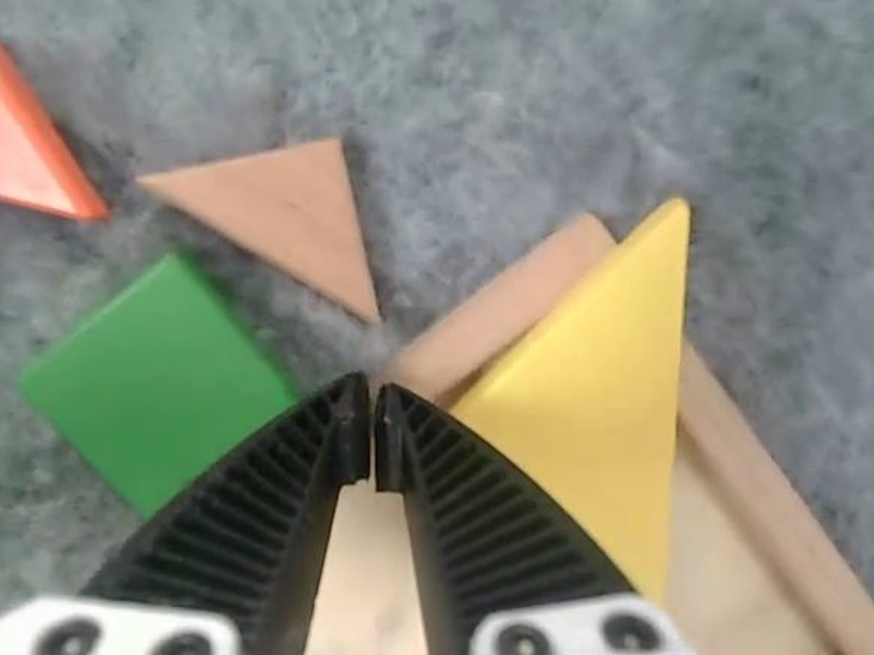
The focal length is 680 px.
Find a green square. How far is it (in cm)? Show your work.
Pixel: (159, 382)
Endpoints: (80, 451), (236, 322)
Size in the image = √((236 - 80)² + (451 - 322)²) = 202 px
Real size ≈ 3.5 cm
Distance = focal length · real size / size in the image = 680 · 3.5 / 202 = 11.8 cm
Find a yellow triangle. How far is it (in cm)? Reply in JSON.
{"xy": [578, 405], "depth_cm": 13.1}
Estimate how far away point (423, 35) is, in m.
0.13
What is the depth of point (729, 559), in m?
0.15
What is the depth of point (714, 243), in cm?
14.3
